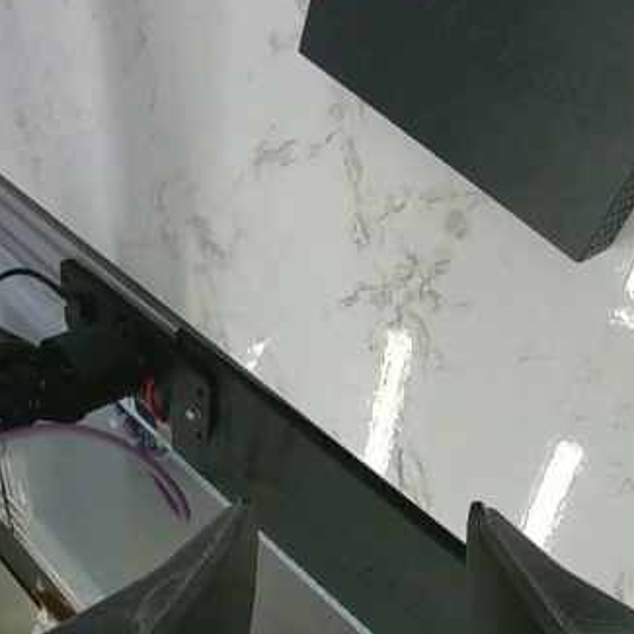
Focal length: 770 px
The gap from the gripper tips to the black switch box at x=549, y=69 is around 7.4 in.
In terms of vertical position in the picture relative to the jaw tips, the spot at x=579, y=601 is further down.
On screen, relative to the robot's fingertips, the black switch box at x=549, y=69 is higher.
